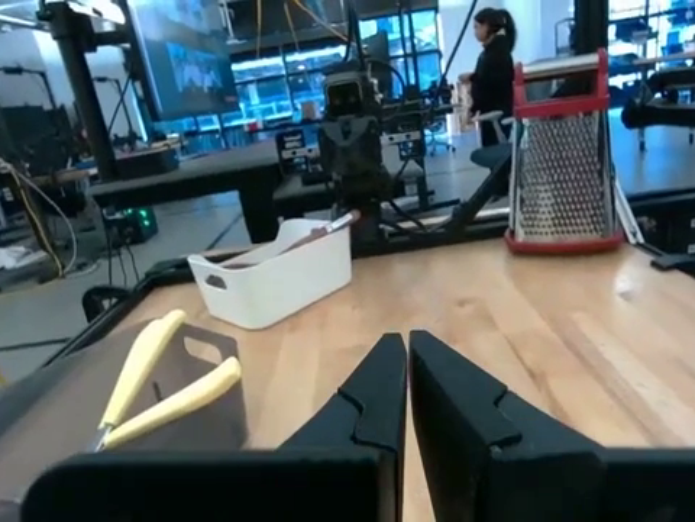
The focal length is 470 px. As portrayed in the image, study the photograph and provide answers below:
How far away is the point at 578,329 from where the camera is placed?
1.472ft

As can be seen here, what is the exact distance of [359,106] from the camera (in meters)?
0.58

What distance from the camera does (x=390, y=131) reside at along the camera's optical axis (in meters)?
0.60

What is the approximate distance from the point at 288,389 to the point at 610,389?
273 millimetres

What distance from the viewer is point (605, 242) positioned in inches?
24.08

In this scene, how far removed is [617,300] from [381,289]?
0.913 ft

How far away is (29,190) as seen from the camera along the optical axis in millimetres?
4197

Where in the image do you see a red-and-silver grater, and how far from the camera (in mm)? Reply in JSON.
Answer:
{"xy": [561, 152], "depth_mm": 607}

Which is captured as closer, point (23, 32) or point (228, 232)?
point (228, 232)

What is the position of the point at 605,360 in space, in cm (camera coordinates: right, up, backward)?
(22.3, -8.5, -39.6)

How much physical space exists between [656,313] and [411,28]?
4.11 m

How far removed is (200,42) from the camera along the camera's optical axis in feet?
4.23

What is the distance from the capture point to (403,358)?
88 millimetres

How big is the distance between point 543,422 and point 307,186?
3.542 ft

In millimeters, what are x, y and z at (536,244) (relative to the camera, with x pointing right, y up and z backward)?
(261, 23, -641)

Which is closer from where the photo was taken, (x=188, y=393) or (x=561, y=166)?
(x=188, y=393)

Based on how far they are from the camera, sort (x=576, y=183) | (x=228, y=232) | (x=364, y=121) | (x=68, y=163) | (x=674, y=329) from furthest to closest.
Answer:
(x=68, y=163)
(x=228, y=232)
(x=576, y=183)
(x=364, y=121)
(x=674, y=329)

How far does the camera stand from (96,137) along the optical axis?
1.11 m
